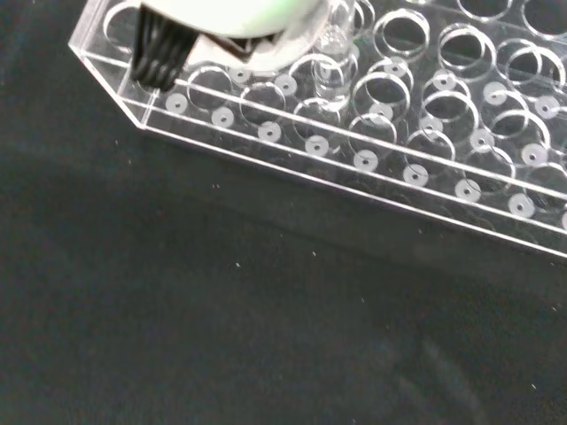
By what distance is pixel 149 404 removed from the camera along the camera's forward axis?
0.237 meters

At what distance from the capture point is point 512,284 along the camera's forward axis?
0.789 feet

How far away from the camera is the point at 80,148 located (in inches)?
10.48

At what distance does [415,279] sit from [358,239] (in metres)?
0.031

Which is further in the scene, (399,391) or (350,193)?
(350,193)

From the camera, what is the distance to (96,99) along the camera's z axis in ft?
0.891

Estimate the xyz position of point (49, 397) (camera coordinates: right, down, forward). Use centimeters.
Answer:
(-10.4, 8.1, 24.0)

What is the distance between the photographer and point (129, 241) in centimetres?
25.4

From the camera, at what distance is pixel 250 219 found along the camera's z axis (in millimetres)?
253

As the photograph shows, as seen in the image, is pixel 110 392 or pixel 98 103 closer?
pixel 110 392

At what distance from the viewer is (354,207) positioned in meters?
0.252

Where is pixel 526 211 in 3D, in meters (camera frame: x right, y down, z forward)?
(0.108, -0.001, 0.245)

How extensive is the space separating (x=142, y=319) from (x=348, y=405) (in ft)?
0.324

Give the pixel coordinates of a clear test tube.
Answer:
(334, 60)

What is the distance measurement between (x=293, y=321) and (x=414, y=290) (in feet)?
0.182

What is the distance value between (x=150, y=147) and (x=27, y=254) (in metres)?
0.075

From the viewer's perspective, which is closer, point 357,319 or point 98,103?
point 357,319

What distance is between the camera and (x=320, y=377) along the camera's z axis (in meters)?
0.235
